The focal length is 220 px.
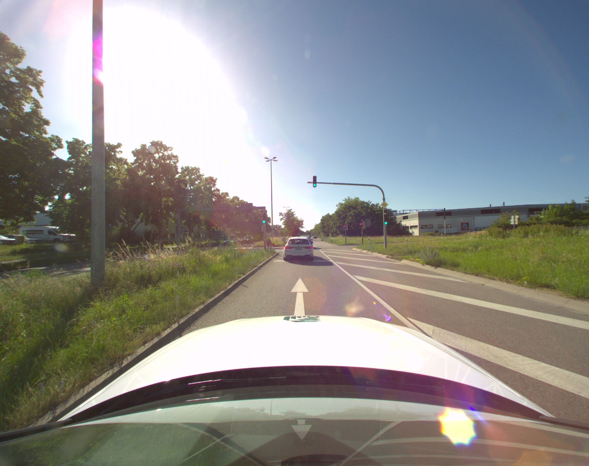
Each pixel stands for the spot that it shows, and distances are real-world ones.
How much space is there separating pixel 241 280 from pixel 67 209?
26382mm

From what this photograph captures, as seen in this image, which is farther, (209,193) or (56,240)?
(209,193)

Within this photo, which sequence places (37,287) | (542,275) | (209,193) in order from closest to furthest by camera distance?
(37,287) → (542,275) → (209,193)

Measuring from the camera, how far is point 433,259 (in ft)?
33.2

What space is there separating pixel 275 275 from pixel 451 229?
73.9 meters

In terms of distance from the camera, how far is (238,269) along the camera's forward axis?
8.27 m

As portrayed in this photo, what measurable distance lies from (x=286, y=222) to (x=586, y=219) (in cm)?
6803

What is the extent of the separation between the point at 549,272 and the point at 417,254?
574 cm

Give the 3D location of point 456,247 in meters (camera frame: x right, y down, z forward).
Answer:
(11.01, 1.10, 15.36)

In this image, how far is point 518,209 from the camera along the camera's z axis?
58211 mm

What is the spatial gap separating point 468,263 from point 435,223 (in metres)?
69.6

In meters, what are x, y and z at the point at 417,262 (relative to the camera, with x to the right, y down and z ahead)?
(5.91, 1.53, 11.00)

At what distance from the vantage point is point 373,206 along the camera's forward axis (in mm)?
72887

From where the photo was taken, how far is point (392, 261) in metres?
12.6

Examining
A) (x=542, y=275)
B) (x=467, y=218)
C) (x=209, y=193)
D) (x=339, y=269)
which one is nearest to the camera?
(x=542, y=275)

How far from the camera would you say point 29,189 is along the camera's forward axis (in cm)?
1718

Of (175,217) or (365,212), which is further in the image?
(365,212)

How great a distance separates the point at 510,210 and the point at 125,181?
83829mm

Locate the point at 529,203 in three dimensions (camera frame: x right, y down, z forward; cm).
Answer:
(6007, -716, 5731)

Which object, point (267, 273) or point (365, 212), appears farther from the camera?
point (365, 212)

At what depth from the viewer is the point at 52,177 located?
60.5 feet

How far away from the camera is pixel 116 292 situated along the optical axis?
4807 mm

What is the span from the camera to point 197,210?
33534 millimetres
